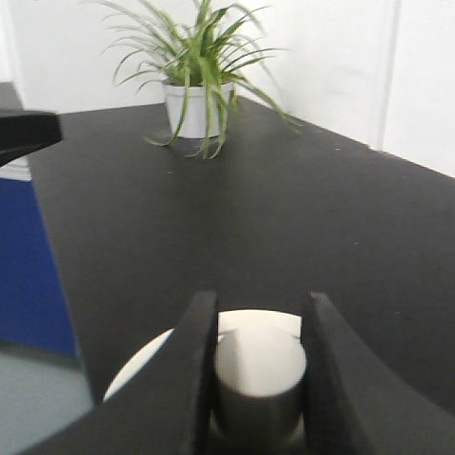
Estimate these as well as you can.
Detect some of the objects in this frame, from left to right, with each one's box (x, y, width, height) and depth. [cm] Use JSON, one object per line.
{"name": "green spider plant", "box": [91, 0, 205, 158], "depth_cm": 112.9}
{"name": "white plate", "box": [103, 309, 198, 92], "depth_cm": 14.4}
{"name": "white plant pot", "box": [164, 82, 69, 56], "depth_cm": 115.6}

